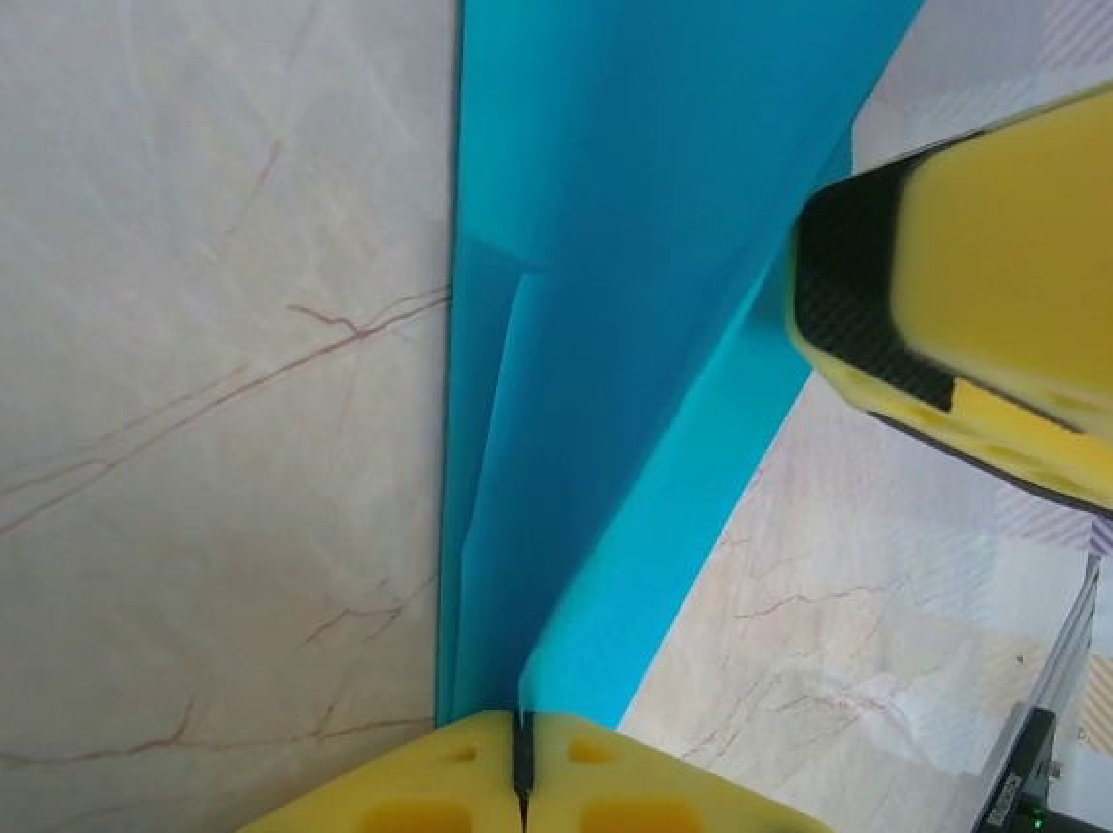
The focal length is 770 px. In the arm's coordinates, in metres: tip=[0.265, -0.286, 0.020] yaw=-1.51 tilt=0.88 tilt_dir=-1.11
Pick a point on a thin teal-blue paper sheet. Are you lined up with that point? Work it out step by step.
Thin teal-blue paper sheet: pixel (649, 141)
Where the gripper would land if it went straight down: (496, 743)
Gap right in the picture ~ 0.015 m
Gap up in the picture ~ 0.072 m
Picture right, in the arm's axes = (cos(yaw), sin(yaw)) = (cos(-1.51), sin(-1.51)) = (0.061, -0.998)
Picture up, in the arm's axes = (-sin(yaw), cos(yaw)) = (0.998, 0.061)
Move = gap right * picture right + gap up * picture up = 0.015 * (0.061, -0.998) + 0.072 * (0.998, 0.061) = (0.073, -0.011) m
Target = tip + move = (0.265, -0.286) + (0.073, -0.011) = (0.338, -0.297) m
Length of the move = sqrt(0.073**2 + (-0.011)**2) = 0.074 m
Lined up (within 0.02 m)? 0.074 >= 0.02, so no
